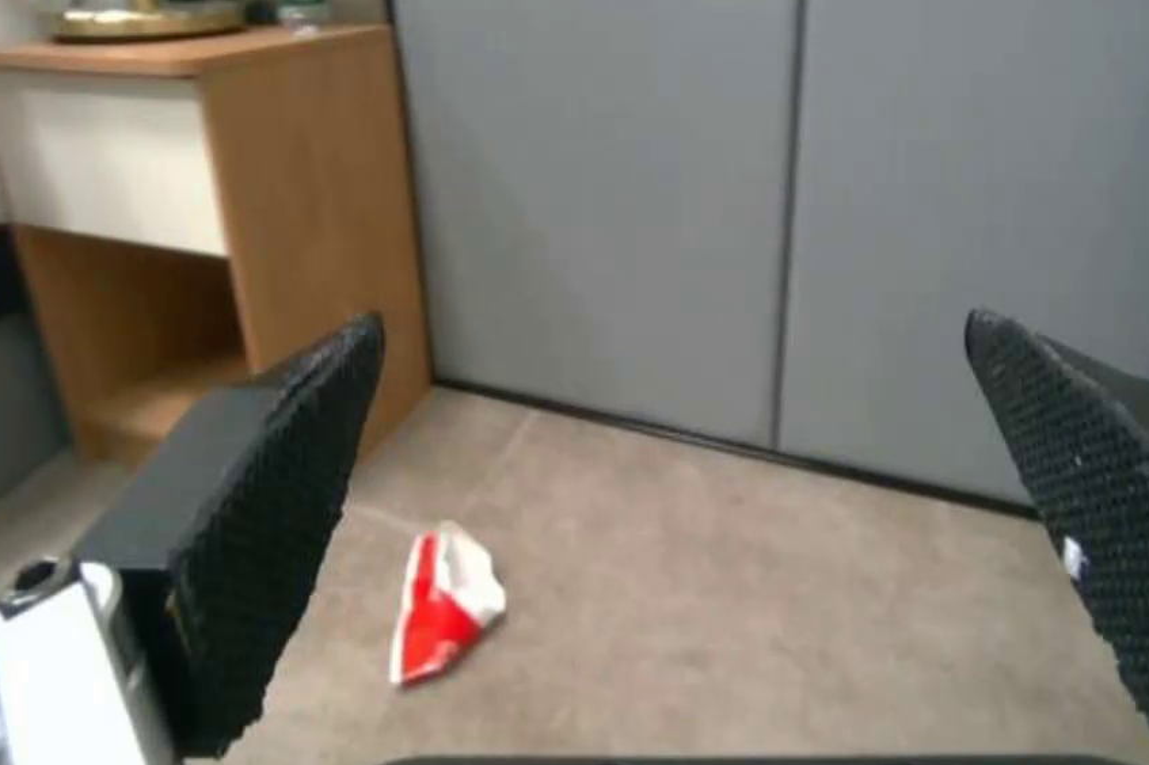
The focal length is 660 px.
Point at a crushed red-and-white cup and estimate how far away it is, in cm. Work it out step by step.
Position in the image: (445, 604)
Endpoints: (400, 599), (502, 619)
Size in pixels = √((502 - 400)² + (619 - 599)²) = 104 px
True size ≈ 11.2 cm
Distance = focal length · true size / size in pixels = 660 · 11.2 / 104 = 71.1 cm
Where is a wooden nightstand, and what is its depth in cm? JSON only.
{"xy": [193, 174], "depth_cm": 72.1}
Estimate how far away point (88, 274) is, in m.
0.95
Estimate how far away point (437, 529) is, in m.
0.80
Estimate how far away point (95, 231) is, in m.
0.81
